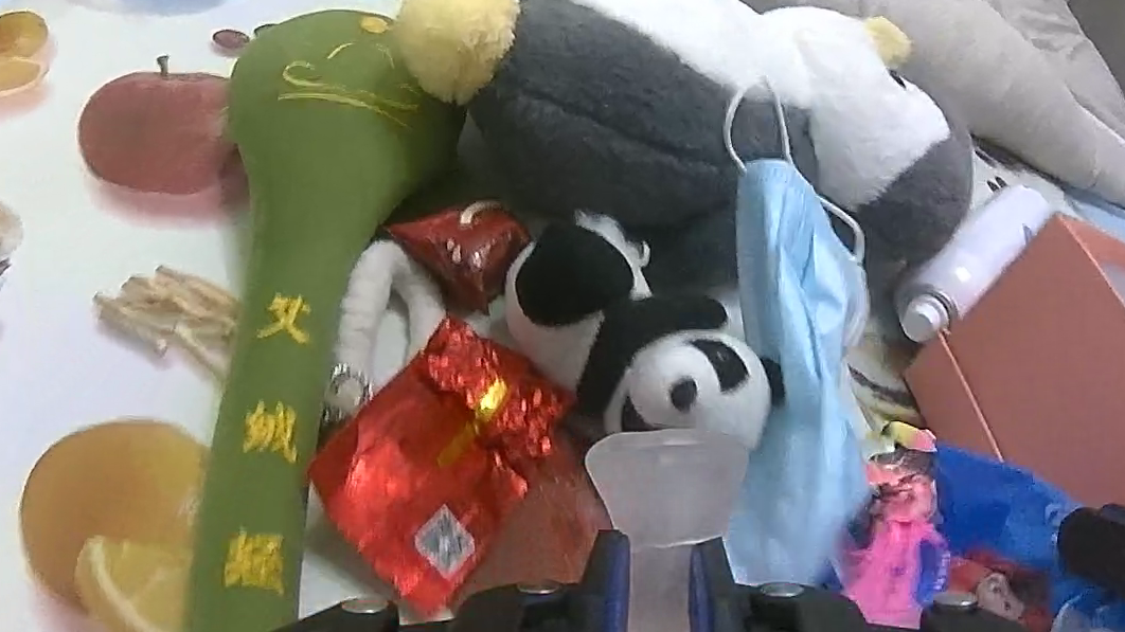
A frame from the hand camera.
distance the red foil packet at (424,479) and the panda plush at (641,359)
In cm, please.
Roughly 7.7 centimeters.
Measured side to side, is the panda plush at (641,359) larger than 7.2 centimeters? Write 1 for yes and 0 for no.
0
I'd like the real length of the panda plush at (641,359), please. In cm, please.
Roughly 9.5 centimeters.
